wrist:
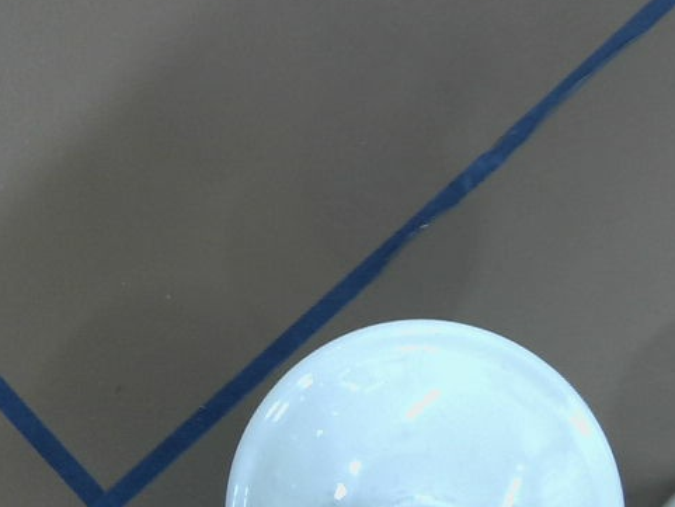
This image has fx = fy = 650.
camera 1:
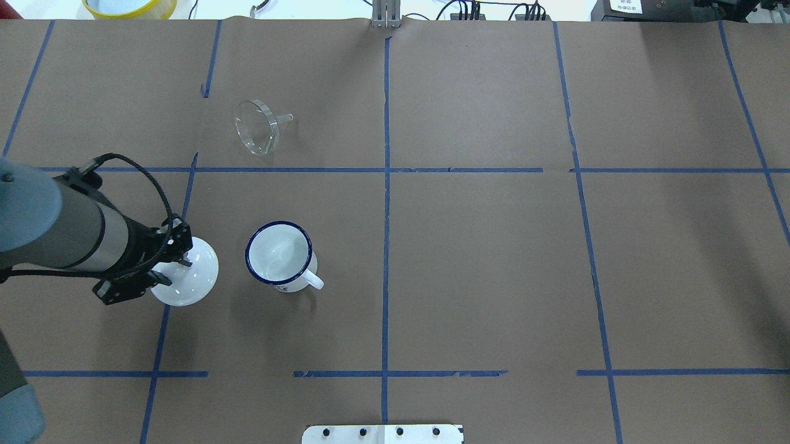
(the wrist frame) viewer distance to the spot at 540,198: 12 inches
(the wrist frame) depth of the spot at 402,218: 12 inches
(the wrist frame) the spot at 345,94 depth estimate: 12 inches
